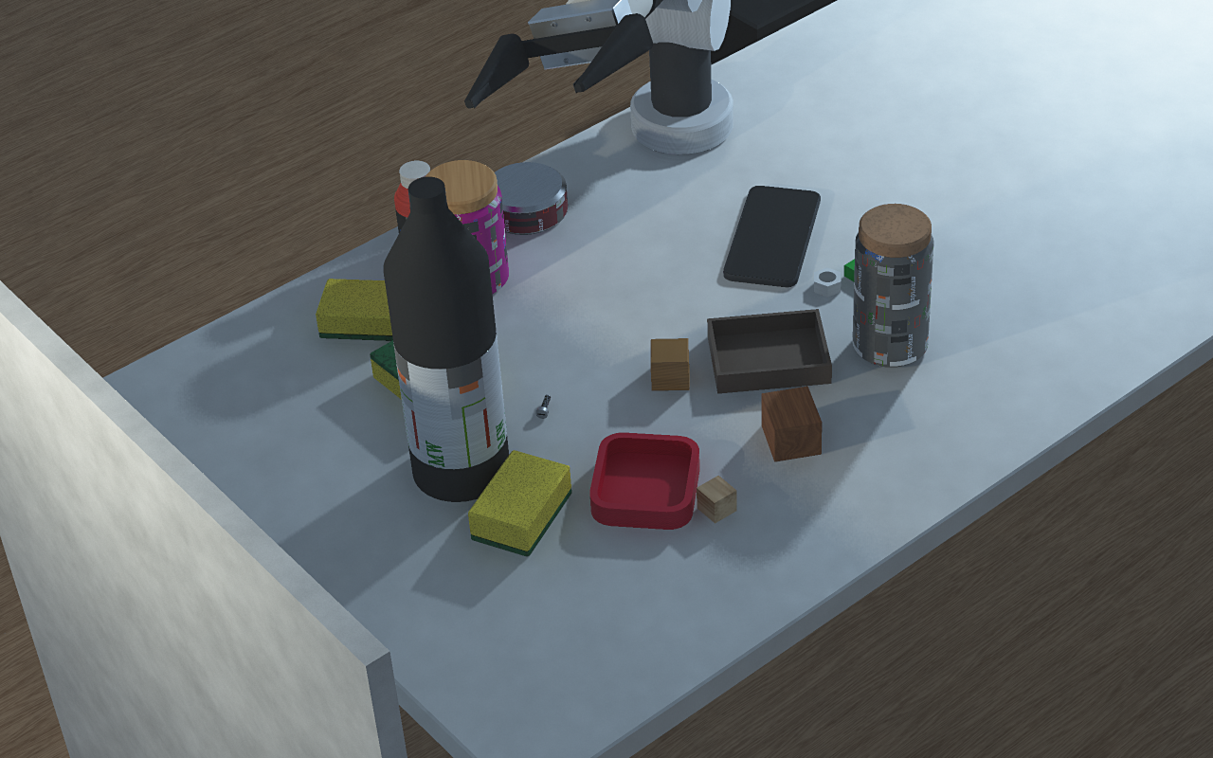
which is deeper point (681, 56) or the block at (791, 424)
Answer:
point (681, 56)
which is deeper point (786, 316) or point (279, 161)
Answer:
point (279, 161)
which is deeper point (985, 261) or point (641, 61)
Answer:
point (641, 61)
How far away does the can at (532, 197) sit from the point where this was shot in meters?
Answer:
2.29 metres
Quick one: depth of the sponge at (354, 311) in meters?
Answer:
2.17 metres
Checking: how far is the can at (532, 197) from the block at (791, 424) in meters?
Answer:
0.43 metres
